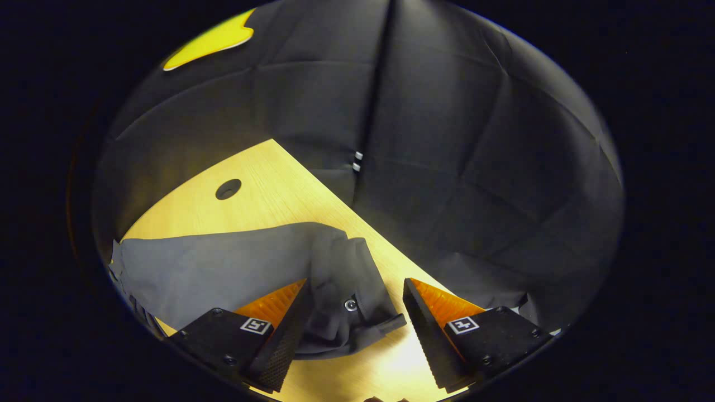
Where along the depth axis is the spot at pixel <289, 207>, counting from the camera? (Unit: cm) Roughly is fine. About 23 cm.
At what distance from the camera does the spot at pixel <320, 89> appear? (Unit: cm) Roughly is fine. About 31 cm.
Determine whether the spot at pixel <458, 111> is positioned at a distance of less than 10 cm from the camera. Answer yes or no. No.
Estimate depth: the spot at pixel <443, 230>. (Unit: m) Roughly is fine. About 0.51 m.
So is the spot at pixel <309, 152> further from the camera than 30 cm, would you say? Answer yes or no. Yes.
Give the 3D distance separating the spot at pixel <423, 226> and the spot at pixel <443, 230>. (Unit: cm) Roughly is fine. About 7 cm.
